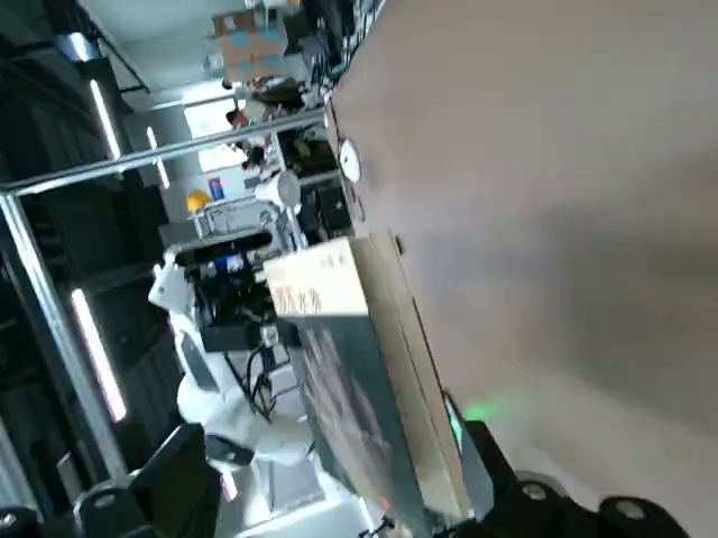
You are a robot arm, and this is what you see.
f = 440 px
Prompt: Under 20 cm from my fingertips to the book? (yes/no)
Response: Yes.

